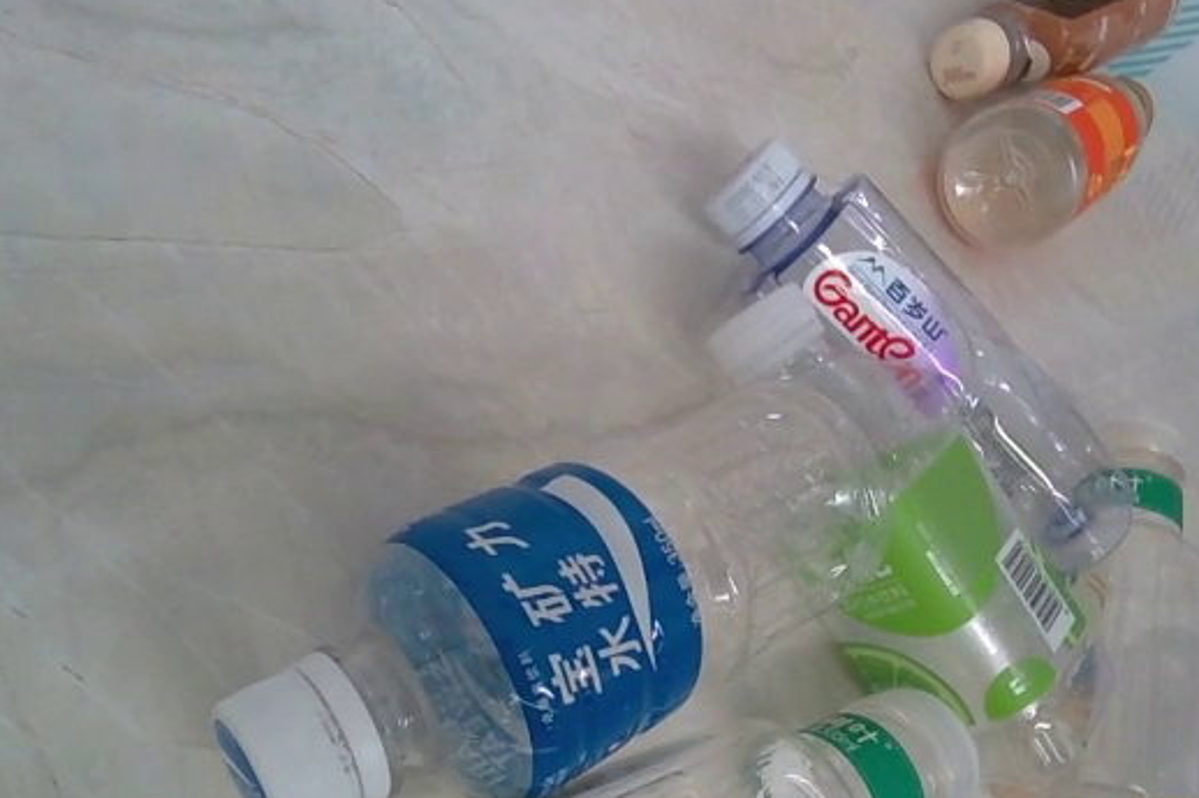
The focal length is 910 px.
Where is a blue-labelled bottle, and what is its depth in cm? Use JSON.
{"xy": [558, 609], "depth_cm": 17.0}
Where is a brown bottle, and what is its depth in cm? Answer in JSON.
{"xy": [1093, 3], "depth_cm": 42.2}
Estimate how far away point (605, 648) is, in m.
0.175
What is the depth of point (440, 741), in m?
0.170
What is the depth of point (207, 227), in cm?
21.9
